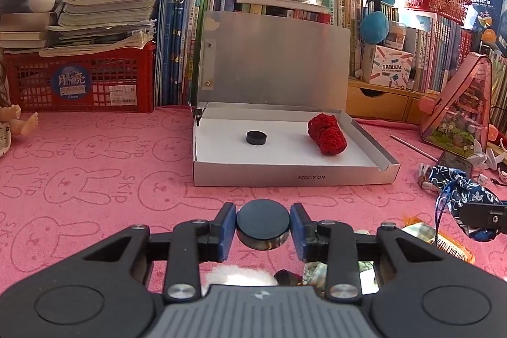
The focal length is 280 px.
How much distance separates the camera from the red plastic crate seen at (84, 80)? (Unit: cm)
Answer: 47.0
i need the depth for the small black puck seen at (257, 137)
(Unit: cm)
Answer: 45.0
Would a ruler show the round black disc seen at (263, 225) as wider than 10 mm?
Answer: yes
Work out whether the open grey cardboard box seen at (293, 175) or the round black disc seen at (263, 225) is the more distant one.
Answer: open grey cardboard box
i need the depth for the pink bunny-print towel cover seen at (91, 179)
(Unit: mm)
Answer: 303
